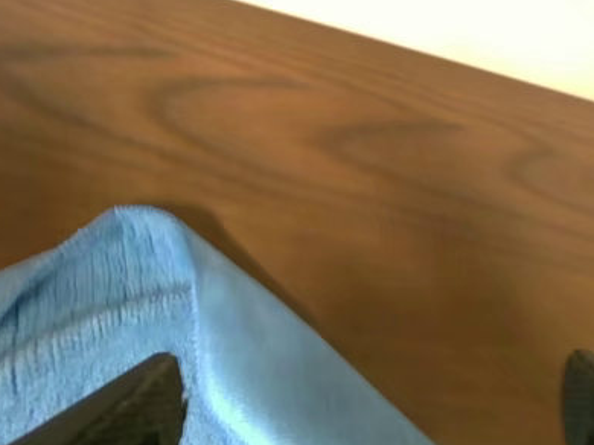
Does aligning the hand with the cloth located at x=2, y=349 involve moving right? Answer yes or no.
No
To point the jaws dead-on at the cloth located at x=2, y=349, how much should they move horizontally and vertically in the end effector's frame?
15 centimetres left, 7 centimetres down
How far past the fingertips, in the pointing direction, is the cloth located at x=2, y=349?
9 centimetres
